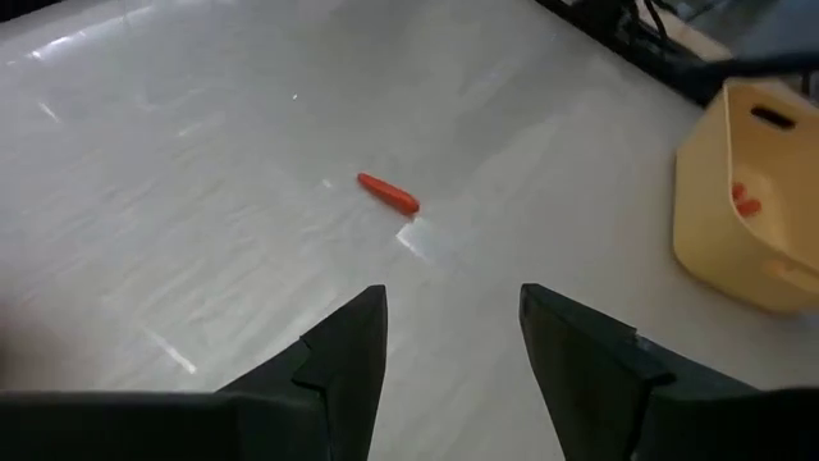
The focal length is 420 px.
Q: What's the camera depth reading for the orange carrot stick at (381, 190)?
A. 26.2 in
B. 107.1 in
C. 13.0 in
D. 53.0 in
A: C.
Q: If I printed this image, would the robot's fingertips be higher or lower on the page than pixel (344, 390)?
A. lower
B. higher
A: B.
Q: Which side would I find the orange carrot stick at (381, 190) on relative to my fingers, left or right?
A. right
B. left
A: B.
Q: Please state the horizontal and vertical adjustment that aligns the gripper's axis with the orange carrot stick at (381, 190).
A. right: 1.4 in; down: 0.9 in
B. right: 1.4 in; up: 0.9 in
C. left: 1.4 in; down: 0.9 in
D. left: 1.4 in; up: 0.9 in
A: C.
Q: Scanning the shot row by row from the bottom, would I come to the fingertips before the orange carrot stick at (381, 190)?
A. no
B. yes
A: B.
